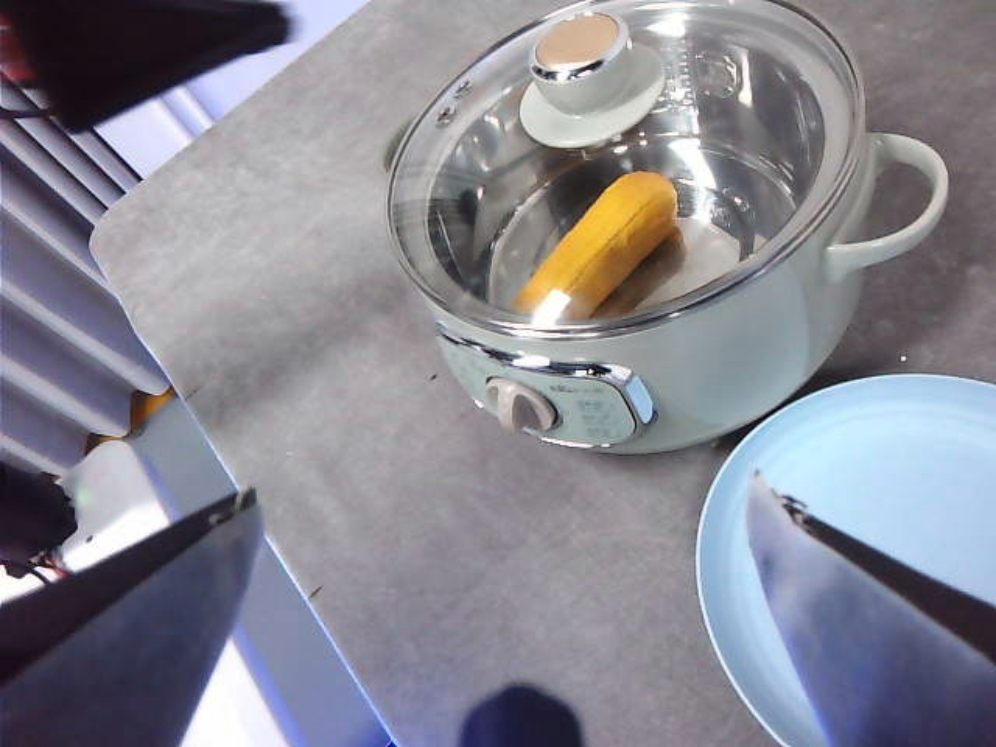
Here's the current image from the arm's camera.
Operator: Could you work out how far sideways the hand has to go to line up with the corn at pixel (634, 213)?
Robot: 69 mm right.
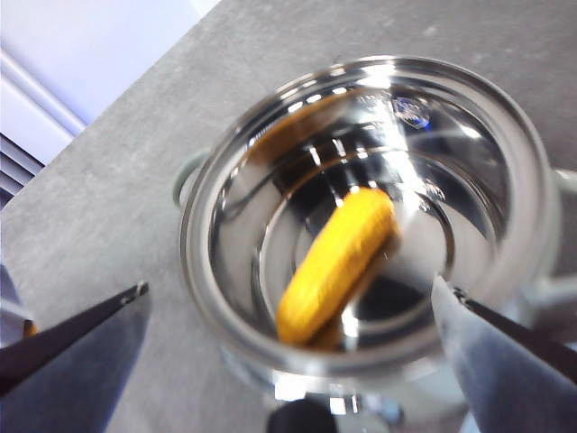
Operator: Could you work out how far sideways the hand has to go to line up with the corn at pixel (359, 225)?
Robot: 46 mm right.
